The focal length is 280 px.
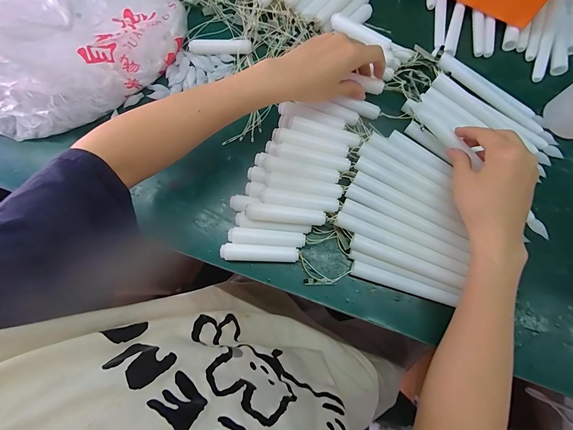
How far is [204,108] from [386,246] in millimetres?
242

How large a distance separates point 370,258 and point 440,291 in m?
0.08

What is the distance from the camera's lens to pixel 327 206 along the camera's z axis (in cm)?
32.0

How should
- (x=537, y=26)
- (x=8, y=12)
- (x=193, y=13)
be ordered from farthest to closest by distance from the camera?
1. (x=193, y=13)
2. (x=537, y=26)
3. (x=8, y=12)

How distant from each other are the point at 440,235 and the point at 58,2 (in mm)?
456

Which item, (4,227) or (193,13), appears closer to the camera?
(4,227)

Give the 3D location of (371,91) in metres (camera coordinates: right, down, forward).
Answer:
(0.109, -0.158, 0.360)

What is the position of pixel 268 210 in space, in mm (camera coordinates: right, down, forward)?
(-20, -5, 319)

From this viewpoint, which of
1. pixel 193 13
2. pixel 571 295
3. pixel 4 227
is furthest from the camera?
pixel 193 13

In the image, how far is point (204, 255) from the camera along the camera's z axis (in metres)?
0.34

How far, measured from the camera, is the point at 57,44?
1.116ft

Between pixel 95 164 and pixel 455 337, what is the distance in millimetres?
366

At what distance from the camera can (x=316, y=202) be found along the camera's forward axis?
32.2 centimetres

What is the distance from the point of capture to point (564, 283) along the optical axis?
307 millimetres

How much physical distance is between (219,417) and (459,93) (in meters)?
0.43

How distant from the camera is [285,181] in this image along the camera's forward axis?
0.33 meters

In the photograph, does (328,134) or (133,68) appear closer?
(328,134)

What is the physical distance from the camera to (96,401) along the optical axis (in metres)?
0.17

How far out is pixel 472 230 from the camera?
25.8 centimetres

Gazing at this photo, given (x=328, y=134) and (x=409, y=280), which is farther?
(x=328, y=134)

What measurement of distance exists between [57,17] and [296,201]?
0.30m

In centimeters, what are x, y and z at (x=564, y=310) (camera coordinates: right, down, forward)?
(29.5, 10.2, 29.9)

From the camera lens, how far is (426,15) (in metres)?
0.42
